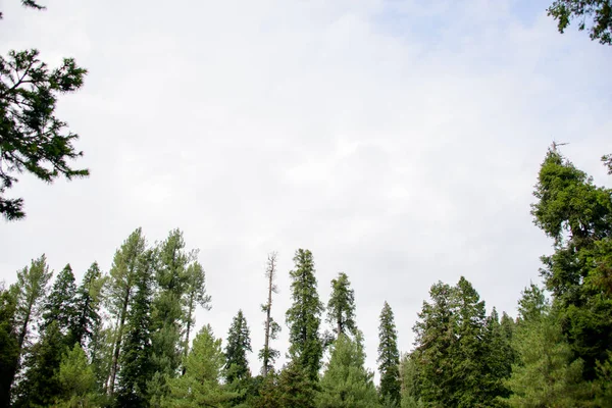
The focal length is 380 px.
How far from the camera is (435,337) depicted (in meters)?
27.5

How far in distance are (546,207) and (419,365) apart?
14243 millimetres

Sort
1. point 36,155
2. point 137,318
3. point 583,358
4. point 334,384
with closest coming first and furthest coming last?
point 36,155 < point 583,358 < point 334,384 < point 137,318

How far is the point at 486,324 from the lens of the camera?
2725 cm

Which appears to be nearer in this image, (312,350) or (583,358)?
(583,358)

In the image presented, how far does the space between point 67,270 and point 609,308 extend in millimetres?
41929

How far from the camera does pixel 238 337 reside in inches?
1786

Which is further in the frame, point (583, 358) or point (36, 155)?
point (583, 358)

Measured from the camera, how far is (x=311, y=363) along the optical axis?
3142 cm

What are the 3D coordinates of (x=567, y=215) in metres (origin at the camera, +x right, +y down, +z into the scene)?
(14.47, 0.65, 21.02)

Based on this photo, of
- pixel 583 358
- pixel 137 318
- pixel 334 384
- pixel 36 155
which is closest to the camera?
pixel 36 155

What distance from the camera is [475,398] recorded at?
2389 cm

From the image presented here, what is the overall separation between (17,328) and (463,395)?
33.3 meters

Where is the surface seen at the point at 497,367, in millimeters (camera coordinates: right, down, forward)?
(13000, 11128, 25828)

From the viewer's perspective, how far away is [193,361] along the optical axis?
2125cm

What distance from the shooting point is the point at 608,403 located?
45.6ft

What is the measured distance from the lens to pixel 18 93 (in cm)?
950

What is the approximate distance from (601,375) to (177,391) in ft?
65.9

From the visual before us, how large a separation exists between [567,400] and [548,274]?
7.32 metres

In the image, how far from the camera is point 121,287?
1189 inches

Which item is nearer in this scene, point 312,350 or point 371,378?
point 371,378

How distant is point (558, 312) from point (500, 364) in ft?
26.3

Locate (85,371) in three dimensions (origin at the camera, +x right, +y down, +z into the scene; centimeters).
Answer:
(-1358, 1032, 2338)
